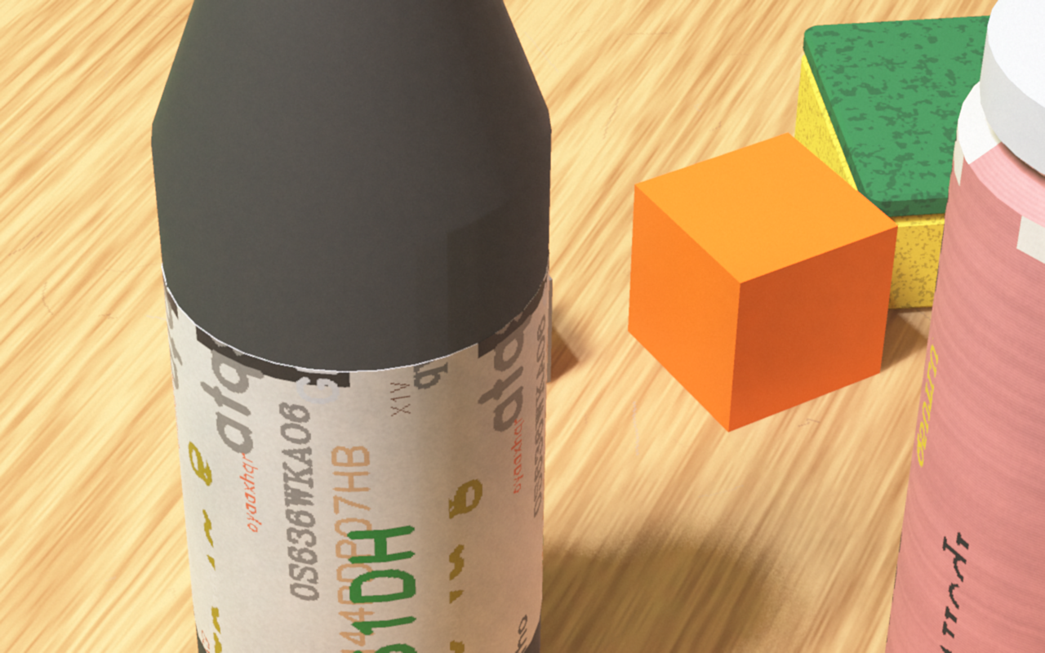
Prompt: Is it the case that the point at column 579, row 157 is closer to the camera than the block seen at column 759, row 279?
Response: no

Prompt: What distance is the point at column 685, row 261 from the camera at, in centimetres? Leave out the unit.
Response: 54.2

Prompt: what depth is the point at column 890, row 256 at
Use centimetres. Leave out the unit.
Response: 54.5

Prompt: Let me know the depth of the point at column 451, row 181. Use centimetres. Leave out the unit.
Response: 37.0

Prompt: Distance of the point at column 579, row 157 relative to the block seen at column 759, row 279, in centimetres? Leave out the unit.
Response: 11.1

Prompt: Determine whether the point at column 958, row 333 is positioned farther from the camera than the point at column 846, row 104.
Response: no

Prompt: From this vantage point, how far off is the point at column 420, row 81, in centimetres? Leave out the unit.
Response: 36.3

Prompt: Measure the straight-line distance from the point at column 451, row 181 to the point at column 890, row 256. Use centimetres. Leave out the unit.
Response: 19.6

